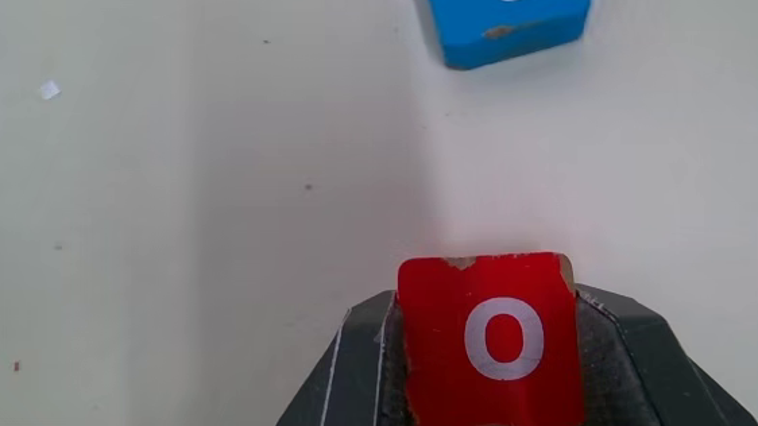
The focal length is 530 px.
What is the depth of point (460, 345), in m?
0.096
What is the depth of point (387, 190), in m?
0.120
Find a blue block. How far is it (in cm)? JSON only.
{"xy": [499, 8], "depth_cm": 11.4}
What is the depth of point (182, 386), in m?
0.115
